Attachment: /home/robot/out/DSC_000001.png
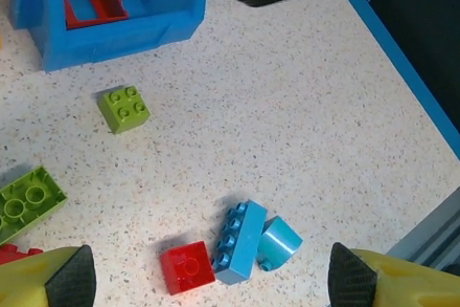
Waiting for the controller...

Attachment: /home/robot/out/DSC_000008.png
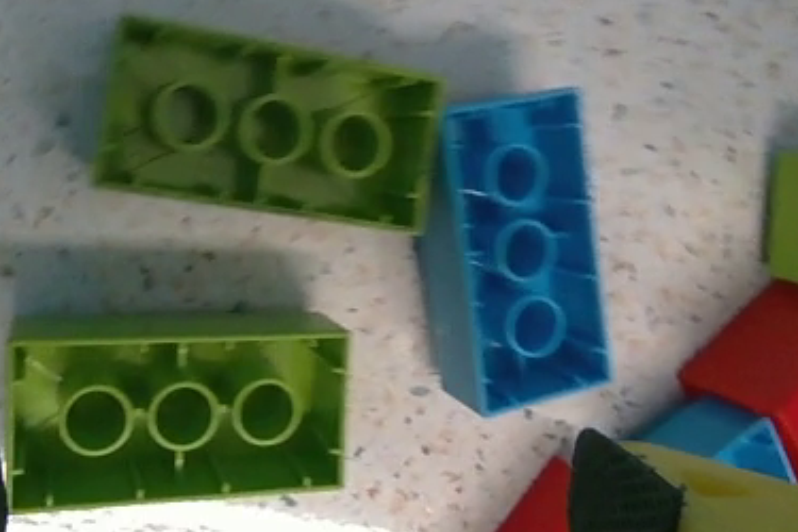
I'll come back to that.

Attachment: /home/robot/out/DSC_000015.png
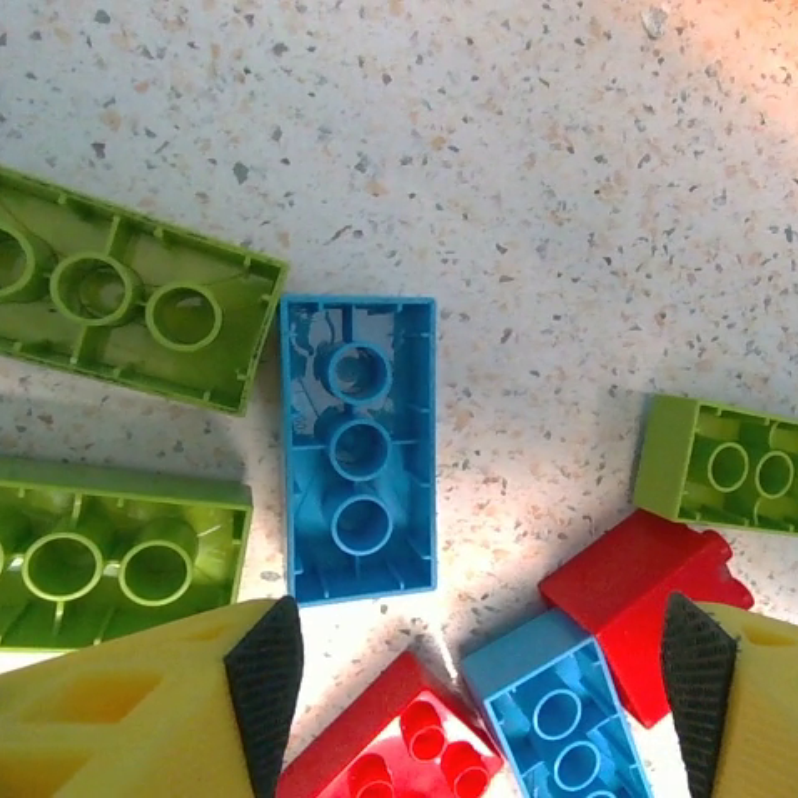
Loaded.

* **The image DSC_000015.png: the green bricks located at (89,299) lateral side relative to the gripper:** left
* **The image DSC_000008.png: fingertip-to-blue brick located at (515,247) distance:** 9.9 cm
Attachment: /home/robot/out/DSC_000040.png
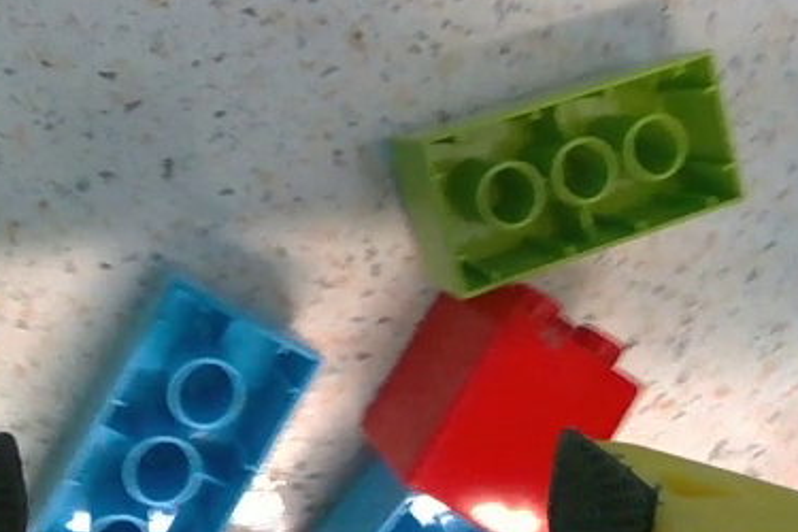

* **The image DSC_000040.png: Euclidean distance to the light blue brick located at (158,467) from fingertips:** 6.7 cm
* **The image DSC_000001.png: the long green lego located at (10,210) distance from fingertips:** 22.6 cm
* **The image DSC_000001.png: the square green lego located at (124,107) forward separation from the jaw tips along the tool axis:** 24.8 cm
